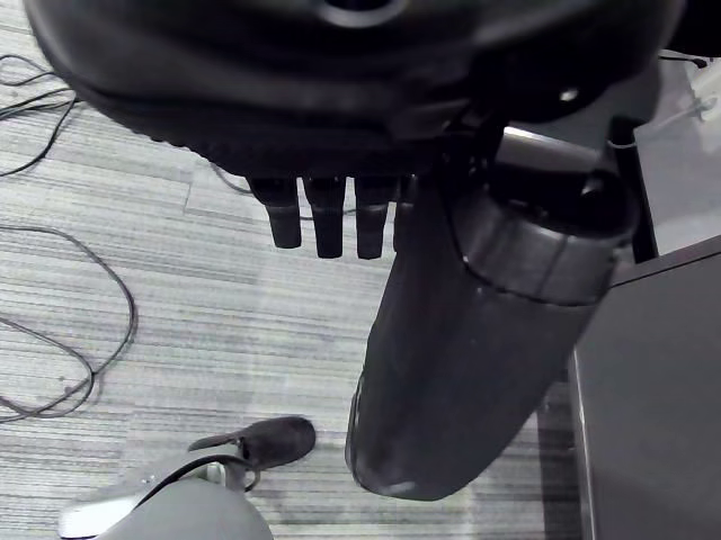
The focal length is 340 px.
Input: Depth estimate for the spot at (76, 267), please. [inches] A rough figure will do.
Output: The spot at (76, 267) sits about 23 in away.
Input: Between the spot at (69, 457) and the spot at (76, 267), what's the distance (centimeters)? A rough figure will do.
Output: I'd say 30 cm.
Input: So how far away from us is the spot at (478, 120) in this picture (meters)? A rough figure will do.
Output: Somewhere near 0.05 m.
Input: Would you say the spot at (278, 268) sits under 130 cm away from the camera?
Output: Yes.
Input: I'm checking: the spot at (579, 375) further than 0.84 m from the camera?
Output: No.
